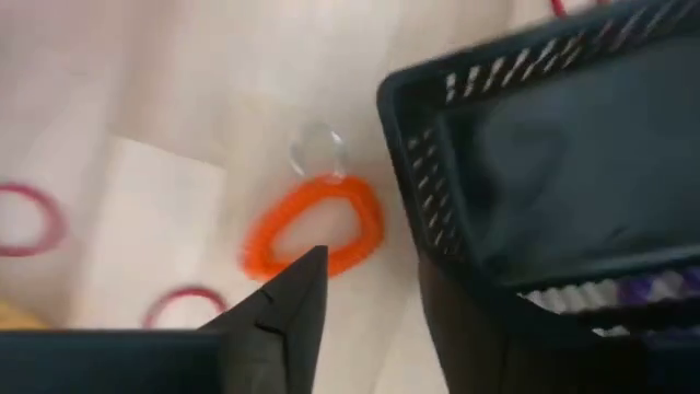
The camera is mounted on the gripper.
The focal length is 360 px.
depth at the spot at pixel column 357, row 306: 158 mm
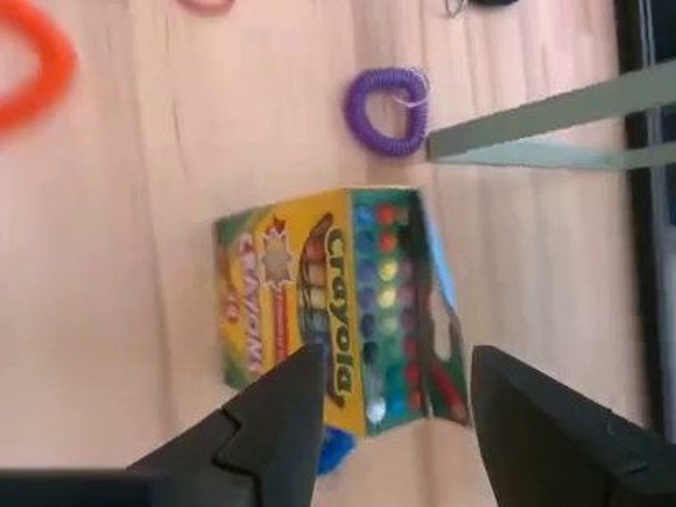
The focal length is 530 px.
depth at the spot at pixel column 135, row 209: 212 mm
